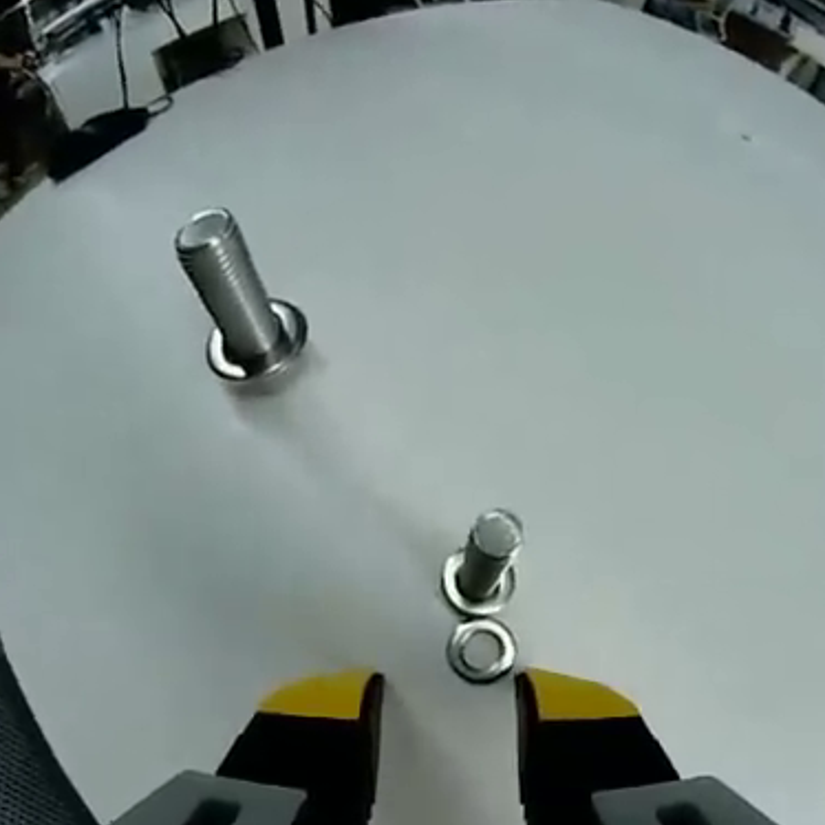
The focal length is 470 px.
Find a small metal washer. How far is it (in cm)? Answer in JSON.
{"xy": [470, 629], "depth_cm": 12.7}
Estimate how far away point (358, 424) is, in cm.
15.4
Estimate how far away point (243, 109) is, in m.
0.27
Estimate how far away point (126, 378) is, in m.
0.17
